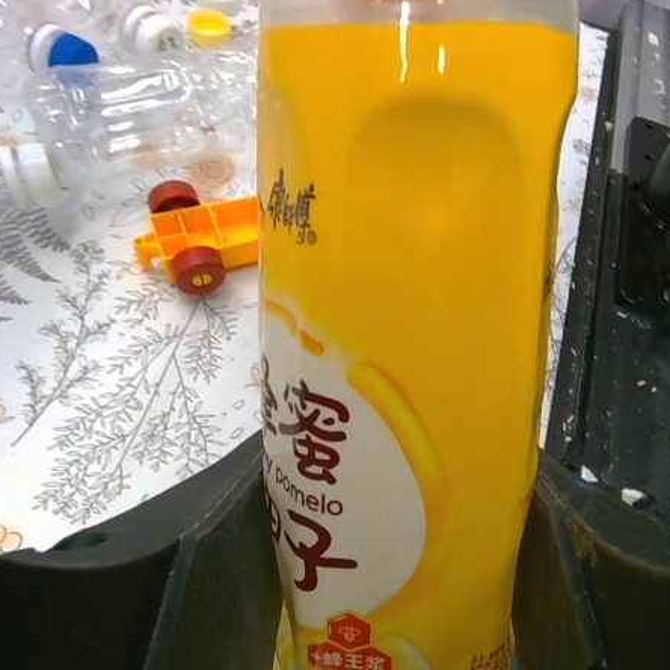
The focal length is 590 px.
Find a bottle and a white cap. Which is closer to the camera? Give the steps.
Bottle: at (412, 110), depth ≈ 6.9 cm
White cap: at (30, 178), depth ≈ 29.3 cm
Compare the depths: 6.9 < 29.3
Closer to the camera: bottle
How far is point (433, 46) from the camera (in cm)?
6.7
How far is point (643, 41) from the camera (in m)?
0.558
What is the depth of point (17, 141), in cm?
35.3
